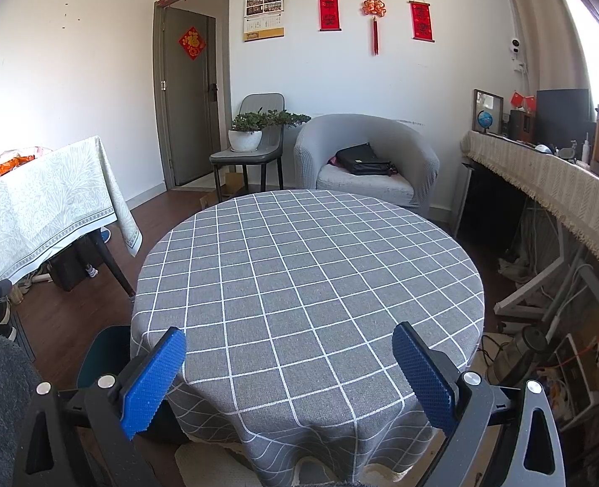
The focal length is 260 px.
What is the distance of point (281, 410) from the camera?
161 millimetres

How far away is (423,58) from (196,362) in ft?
6.243

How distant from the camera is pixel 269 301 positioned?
0.868 feet

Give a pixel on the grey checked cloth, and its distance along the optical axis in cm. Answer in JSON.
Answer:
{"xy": [310, 271], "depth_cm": 31.4}

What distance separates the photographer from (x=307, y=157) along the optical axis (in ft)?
3.721

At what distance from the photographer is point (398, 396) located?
16.4 centimetres

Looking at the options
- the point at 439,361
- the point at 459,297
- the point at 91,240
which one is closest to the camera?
the point at 439,361

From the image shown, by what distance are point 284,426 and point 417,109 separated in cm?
180.7

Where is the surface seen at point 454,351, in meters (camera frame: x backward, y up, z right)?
(-0.195, -0.100, 0.148)

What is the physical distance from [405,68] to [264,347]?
1.805 metres

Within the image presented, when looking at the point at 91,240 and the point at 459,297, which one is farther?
the point at 91,240

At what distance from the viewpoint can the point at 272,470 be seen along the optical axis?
19.1cm

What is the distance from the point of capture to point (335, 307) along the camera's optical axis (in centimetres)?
25.7

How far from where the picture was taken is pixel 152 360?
0.242 ft

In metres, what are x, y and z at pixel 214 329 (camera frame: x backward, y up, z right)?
(-0.228, -0.082, -0.081)

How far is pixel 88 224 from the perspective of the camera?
59.2 centimetres

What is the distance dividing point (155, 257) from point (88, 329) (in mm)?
903

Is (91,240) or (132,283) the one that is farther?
(132,283)

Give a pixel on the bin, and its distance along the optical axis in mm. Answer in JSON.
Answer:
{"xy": [103, 354], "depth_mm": 461}
